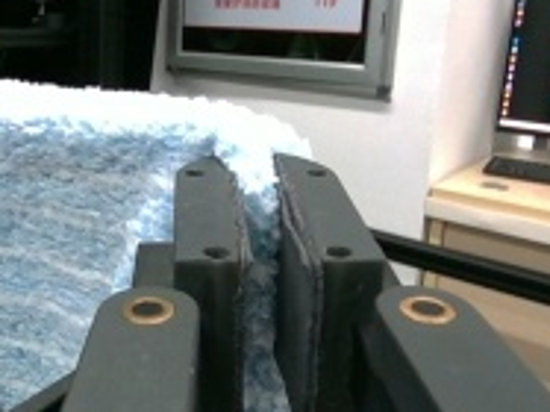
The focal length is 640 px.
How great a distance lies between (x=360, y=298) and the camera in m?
0.080

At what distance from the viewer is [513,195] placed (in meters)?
1.369

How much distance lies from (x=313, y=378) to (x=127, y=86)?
1.443m

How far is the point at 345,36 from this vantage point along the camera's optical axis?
1.368 m

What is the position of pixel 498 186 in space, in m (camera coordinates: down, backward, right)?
(-0.043, -1.427, 0.470)

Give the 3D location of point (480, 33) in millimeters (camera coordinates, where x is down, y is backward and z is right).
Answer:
(-380, -1445, 447)

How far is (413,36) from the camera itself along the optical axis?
131.1 centimetres

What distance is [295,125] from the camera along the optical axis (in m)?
1.486

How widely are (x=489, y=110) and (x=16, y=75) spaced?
44.55 inches

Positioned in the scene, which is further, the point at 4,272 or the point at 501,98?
the point at 501,98

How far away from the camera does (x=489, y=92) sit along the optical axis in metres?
1.589

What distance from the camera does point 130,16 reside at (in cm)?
141.1

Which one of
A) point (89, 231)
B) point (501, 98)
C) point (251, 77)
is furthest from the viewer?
point (501, 98)

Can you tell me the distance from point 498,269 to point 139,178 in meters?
0.985

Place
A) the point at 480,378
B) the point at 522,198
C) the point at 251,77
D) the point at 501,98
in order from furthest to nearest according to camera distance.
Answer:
the point at 501,98 → the point at 251,77 → the point at 522,198 → the point at 480,378

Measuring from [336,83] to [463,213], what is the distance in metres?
0.373

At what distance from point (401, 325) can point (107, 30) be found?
1.411m

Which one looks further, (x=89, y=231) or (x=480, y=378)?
(x=89, y=231)

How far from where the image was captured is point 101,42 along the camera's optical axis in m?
1.360

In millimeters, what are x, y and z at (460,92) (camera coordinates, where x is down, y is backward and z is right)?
(-245, -1418, 393)

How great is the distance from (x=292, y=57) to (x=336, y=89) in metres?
0.126

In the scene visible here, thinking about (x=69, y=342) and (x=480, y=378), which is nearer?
(x=480, y=378)

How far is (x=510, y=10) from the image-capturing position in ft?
5.239
